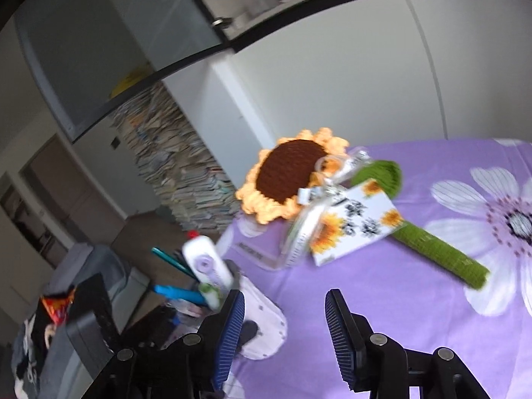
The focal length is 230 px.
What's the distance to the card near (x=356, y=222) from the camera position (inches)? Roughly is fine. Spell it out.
ten inches
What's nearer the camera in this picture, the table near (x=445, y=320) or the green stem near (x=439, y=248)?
the table
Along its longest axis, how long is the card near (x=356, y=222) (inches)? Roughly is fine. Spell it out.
four inches
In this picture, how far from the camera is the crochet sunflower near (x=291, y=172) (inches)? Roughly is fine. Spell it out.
thirteen inches
